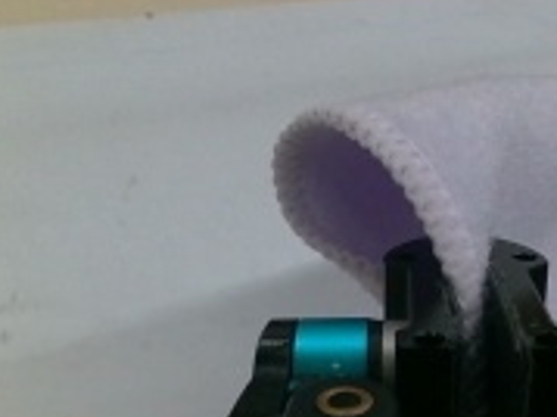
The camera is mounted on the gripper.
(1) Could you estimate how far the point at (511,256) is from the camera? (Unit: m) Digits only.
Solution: 0.105
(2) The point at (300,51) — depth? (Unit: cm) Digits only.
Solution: 28.4
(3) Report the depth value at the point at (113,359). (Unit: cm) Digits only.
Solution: 17.3
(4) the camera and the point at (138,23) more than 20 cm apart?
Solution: yes
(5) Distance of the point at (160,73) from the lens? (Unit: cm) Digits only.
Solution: 26.1
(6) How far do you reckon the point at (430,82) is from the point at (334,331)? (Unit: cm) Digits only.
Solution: 21.3
